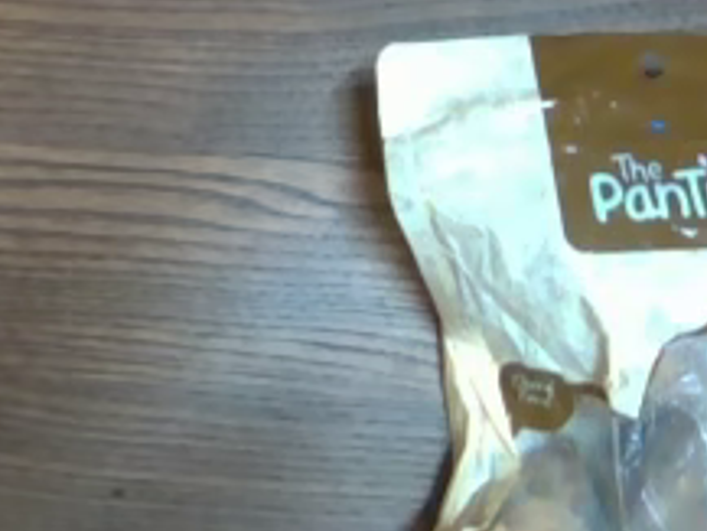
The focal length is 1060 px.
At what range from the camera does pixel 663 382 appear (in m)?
0.303

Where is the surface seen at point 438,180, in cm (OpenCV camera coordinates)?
(2.2, -2.4, 30.3)

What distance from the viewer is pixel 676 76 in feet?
1.047

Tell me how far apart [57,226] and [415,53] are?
4.77 inches

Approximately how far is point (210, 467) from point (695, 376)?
0.140m

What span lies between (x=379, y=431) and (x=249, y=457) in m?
0.041

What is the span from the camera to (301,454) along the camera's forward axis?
12.96 inches

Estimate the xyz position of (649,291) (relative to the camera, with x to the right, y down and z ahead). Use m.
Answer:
(0.076, 0.006, 0.296)

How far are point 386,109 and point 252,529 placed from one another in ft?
0.436

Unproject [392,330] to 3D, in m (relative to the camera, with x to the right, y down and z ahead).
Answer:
(0.011, 0.020, 0.335)

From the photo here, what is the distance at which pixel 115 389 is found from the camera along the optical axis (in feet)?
1.058

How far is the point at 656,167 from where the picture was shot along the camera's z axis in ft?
1.002

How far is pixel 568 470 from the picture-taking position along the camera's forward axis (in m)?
0.319

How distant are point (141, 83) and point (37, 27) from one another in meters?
0.038

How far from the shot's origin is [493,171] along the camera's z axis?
0.301 meters

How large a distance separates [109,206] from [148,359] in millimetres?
49

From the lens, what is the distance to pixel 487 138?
303mm

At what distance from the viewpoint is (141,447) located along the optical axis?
1.058ft
